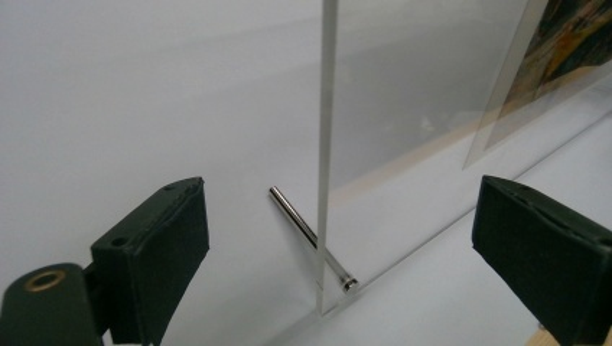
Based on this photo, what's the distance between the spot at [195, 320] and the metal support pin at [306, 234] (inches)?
~2.4 inches
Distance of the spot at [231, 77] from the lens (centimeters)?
About 23.6 centimeters from the camera.
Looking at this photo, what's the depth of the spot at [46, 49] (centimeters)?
About 22.9 centimeters from the camera.
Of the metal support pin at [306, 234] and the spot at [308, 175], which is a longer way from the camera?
The spot at [308, 175] is deeper.
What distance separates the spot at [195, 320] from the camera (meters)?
Looks like 0.129 meters.
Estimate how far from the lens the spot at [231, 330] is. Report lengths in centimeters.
Its depth is about 12.9 centimeters.
